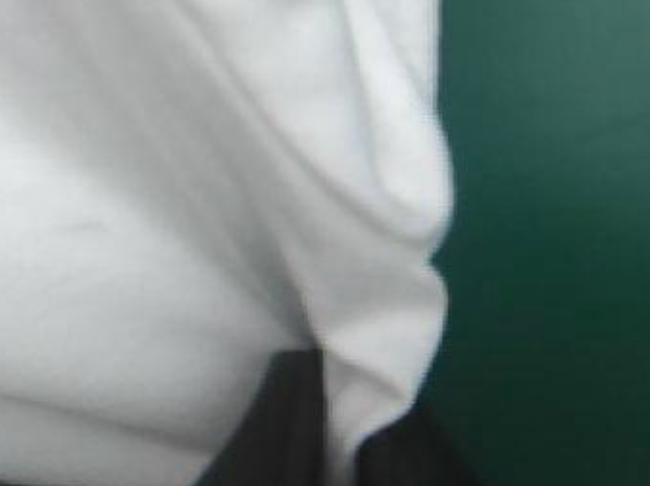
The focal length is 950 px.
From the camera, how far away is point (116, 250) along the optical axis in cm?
12.1

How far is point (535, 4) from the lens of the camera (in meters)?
0.111

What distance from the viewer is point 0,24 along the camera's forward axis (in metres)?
0.114

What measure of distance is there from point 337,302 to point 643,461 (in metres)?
0.050

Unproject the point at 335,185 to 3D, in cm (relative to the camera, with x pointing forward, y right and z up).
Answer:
(10.5, 0.1, 0.6)

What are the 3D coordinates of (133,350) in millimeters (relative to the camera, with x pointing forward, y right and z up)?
(123, -24, -14)

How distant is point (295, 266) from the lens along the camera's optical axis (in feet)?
0.365

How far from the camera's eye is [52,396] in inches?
4.89

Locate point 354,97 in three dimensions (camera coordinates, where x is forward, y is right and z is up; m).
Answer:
(0.106, 0.003, 0.016)

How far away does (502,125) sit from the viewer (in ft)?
0.380

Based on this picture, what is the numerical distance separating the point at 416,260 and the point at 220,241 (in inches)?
1.00

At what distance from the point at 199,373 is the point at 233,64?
0.136 feet

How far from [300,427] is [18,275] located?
45 mm

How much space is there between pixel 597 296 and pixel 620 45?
0.032m

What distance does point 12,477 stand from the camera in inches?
5.29

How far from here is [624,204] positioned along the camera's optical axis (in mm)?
118

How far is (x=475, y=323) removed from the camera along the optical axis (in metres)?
0.124

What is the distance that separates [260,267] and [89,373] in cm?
2.6
